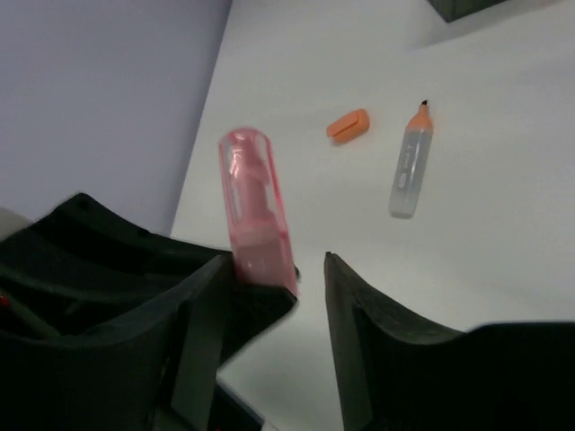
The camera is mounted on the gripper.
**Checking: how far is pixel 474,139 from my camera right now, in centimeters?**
Looks like 27.9 cm.

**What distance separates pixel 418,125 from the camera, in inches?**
Pixel 418,125 sits about 12.0 in away.

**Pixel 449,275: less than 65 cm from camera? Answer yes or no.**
Yes.

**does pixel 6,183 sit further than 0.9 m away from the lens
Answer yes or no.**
No.

